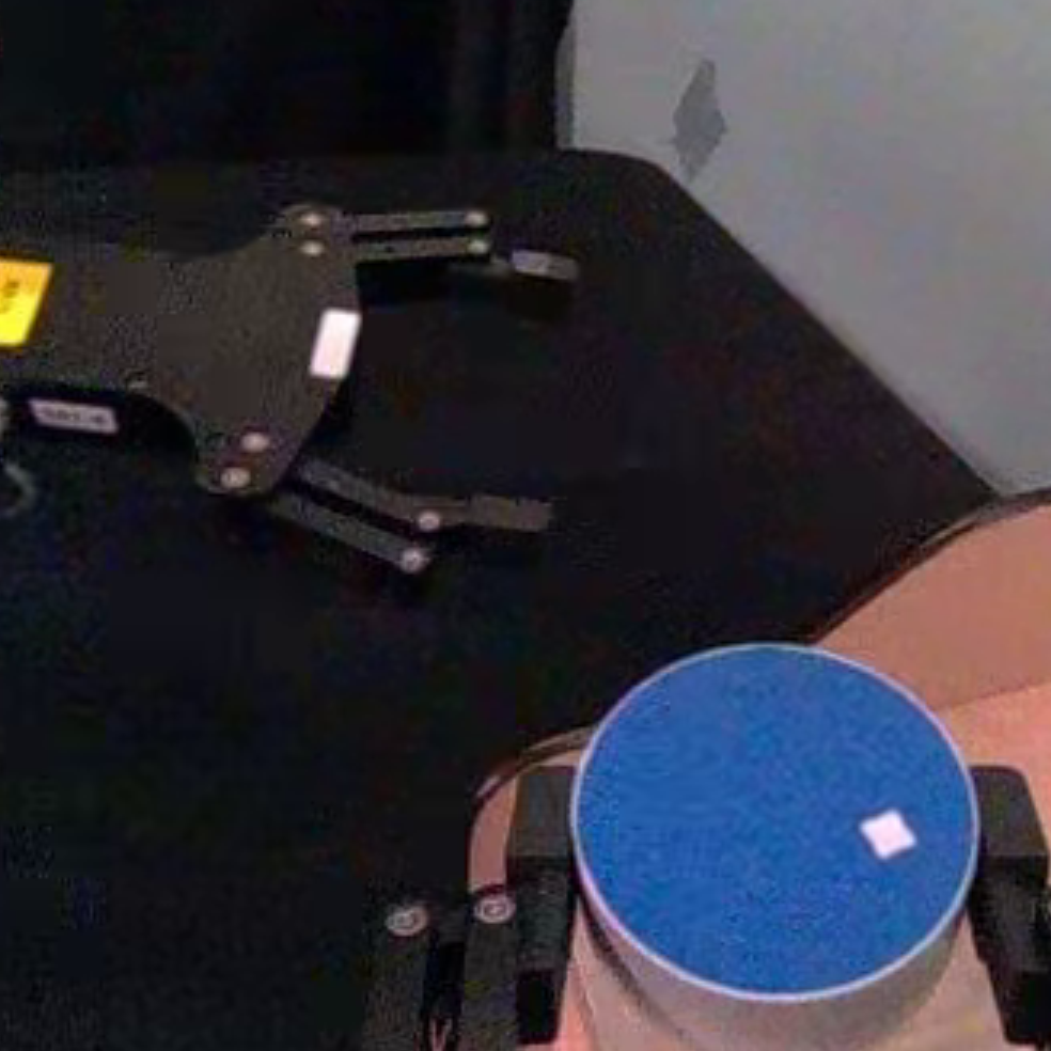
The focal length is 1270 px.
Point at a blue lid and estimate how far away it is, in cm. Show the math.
Location: (777, 818)
Edges: (575, 821), (972, 821)
Size in pixels = 972 − 575 = 397 px
True size ≈ 4.6 cm
Depth = focal length × true size ÷ size in pixels = 1270 × 4.6 ÷ 397 = 14.7 cm
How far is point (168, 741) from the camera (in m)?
0.364
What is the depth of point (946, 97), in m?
0.530
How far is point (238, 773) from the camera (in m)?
0.357
